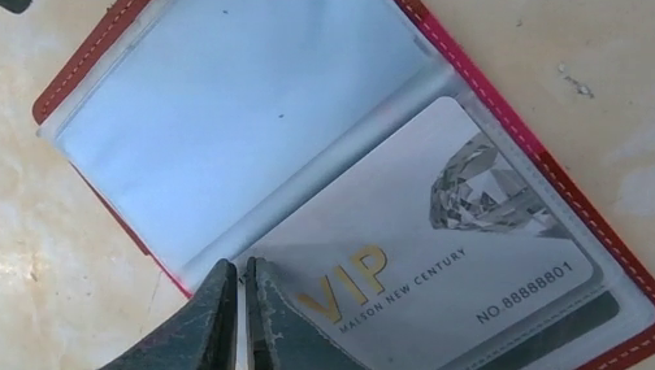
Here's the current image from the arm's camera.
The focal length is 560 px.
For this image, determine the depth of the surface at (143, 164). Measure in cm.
roughly 15.4 cm
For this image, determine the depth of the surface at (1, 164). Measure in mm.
roughly 171 mm
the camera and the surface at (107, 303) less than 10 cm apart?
no
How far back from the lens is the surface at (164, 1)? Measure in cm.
roughly 14.6 cm
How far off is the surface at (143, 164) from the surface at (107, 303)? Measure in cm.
roughly 5.4 cm
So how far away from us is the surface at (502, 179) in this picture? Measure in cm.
roughly 13.7 cm
